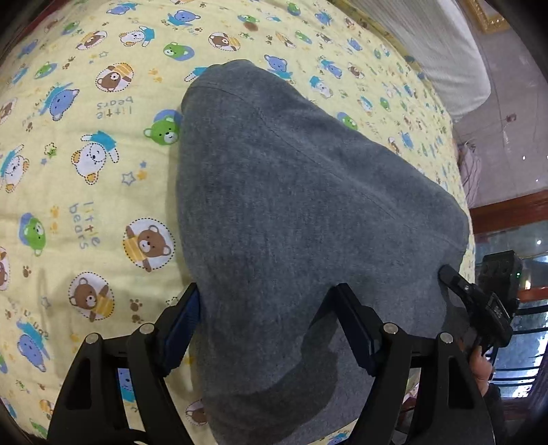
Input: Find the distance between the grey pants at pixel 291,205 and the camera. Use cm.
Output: The camera is 11 centimetres from the grey pants at pixel 291,205.
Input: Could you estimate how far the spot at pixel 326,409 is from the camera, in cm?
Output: 10 centimetres or so.
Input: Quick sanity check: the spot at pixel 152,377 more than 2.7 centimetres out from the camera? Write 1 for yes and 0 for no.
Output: 1
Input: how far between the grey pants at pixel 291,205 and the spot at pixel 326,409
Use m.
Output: approx 0.14 metres
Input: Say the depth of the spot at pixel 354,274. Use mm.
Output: Around 121 millimetres.
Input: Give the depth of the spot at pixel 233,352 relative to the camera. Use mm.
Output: 97 millimetres or so.
